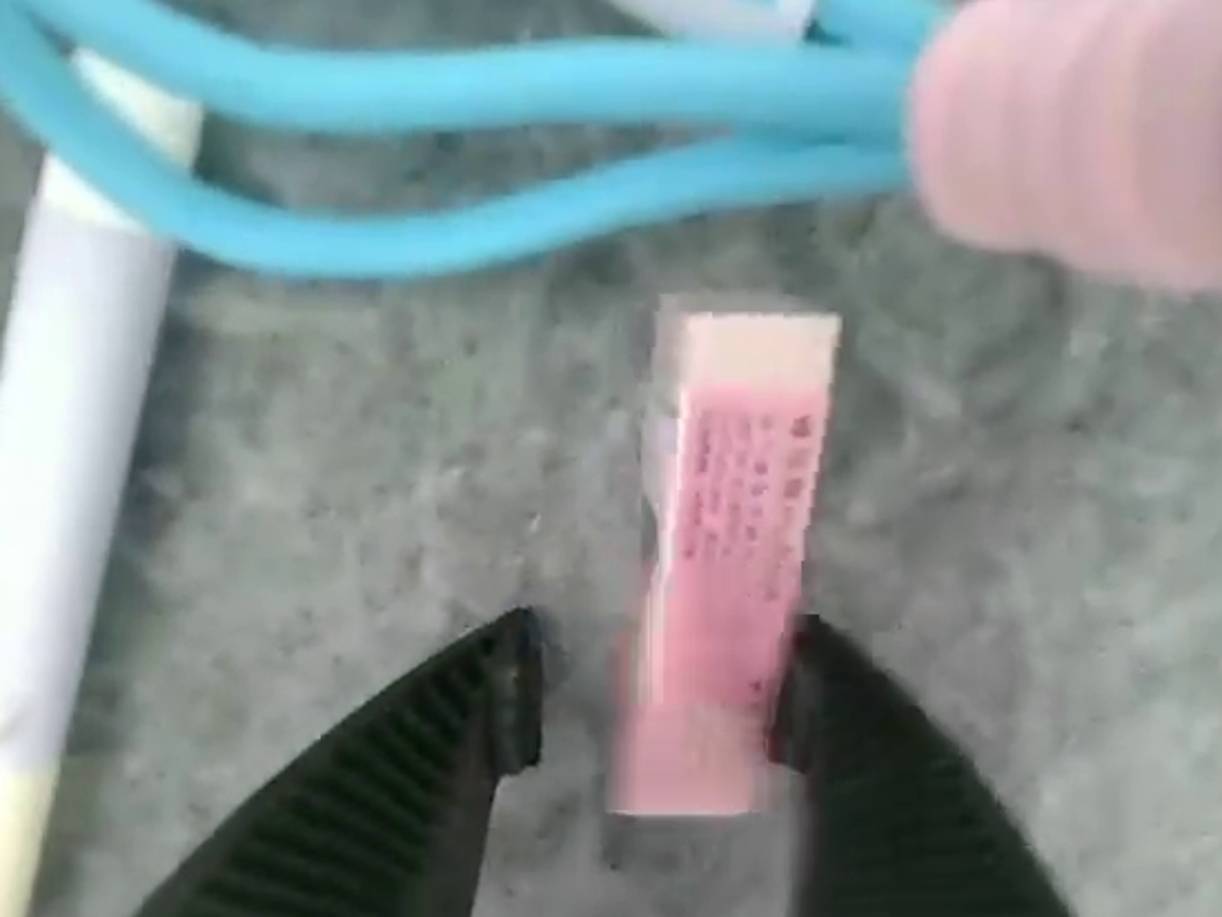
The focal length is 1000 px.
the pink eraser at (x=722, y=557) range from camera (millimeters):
113
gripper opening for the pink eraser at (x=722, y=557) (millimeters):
17
